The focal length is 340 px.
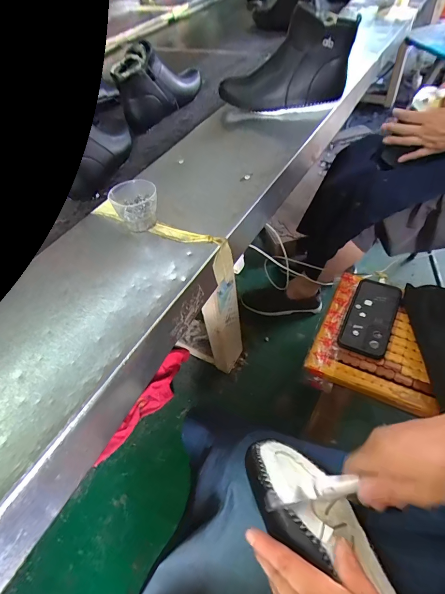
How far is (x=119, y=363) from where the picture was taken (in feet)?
1.120

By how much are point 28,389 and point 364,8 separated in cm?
140.2

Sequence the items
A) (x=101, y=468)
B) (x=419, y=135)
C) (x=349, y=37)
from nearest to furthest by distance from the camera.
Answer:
(x=349, y=37), (x=419, y=135), (x=101, y=468)

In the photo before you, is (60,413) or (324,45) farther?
(324,45)

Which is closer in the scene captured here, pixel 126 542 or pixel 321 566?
pixel 321 566

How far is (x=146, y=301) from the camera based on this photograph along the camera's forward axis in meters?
0.391

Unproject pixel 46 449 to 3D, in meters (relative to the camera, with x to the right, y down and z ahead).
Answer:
(-0.155, 0.135, 0.298)

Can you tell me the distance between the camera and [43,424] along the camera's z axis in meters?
0.317

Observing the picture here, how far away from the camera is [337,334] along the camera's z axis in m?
0.613

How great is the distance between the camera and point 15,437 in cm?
31.4

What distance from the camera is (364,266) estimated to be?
4.009ft

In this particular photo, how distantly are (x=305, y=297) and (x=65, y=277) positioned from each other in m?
0.884

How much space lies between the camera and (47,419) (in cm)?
32.0

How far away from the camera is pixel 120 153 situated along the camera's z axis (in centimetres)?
64.8

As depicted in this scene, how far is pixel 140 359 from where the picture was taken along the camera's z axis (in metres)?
0.356

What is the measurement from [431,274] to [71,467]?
136.7cm

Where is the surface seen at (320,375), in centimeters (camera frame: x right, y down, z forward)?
(17.0, 13.6, 58.1)

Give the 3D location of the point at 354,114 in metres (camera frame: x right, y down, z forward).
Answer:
(0.882, -1.214, 2.242)

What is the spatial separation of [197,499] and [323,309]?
90.8 cm

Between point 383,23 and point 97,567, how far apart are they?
1.754 metres

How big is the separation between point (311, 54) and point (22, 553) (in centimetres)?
78.7

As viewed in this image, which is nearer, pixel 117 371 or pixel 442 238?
pixel 117 371

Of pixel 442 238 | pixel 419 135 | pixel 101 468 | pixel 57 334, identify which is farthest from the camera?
pixel 101 468
